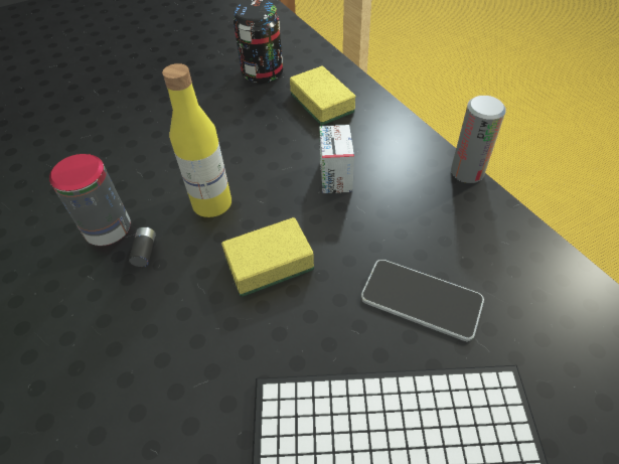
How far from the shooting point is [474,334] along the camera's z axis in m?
0.594

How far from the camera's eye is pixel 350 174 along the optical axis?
0.726 m

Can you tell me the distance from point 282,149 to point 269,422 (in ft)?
1.477

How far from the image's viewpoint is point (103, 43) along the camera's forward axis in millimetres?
1050

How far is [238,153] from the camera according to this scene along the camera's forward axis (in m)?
0.820

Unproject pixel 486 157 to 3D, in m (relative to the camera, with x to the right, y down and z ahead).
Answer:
(0.265, -0.111, 0.716)

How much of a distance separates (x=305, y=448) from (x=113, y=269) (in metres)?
0.358

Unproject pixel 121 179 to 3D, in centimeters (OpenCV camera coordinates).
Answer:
(-30.0, -8.4, 79.0)

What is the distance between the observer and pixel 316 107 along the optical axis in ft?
2.763

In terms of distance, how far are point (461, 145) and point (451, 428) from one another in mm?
397

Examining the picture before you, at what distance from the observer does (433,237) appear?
0.697 m

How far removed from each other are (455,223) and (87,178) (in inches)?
19.85

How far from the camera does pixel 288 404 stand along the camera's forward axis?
21.32 inches

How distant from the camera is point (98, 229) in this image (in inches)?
26.64

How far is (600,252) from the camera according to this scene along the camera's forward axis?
1.556 m

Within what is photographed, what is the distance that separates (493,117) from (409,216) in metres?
0.183

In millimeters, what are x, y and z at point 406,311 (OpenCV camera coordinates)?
(122, 100, 615)

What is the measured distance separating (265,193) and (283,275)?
0.544ft
